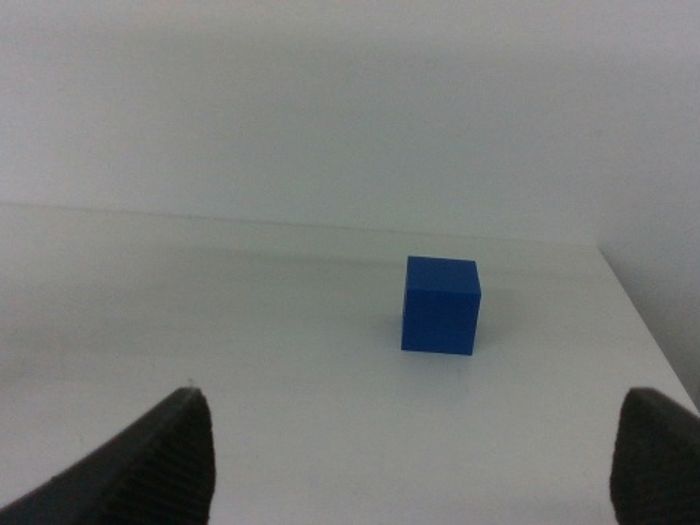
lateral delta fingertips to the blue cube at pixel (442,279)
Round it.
0.04 m to the right

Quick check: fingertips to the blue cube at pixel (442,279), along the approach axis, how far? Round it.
Roughly 0.32 m

